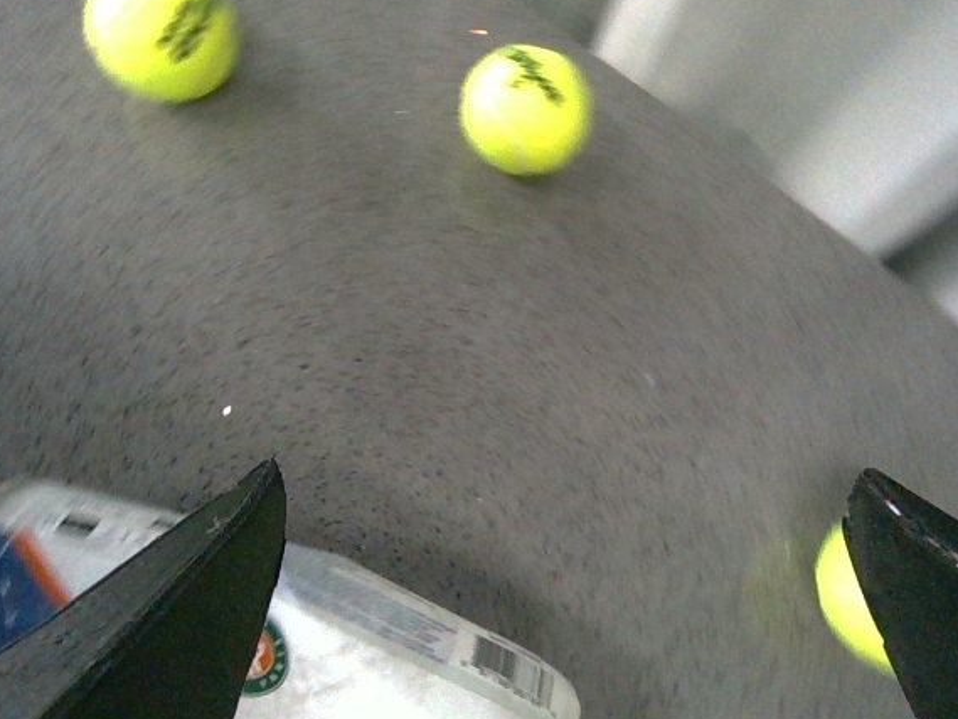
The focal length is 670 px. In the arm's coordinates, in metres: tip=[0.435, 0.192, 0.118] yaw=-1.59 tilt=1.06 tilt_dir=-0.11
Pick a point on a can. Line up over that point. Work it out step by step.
Can: pixel (356, 652)
Where the gripper would land: (446, 617)
Gap right in the image ≈ -0.030 m
Gap up in the image ≈ -0.013 m
Image right, in the arm's axes = (cos(yaw), sin(yaw)) = (cos(-1.59), sin(-1.59)) = (-0.019, -1.000)
Image up, in the arm's axes = (-sin(yaw), cos(yaw)) = (1.000, -0.019)
Move = gap right × image right + gap up × image up = -0.030 × (-0.019, -1.000) + (-0.013) × (1.000, -0.019) = (-0.012, 0.030) m
Goal = tip + move = (0.435, 0.192) + (-0.012, 0.030) = (0.423, 0.222) m
Distance to move = √((-0.012)² + 0.030²) = 0.032 m
Lined up before moving (within 0.02 m)? 0.032 ≥ 0.02, so no
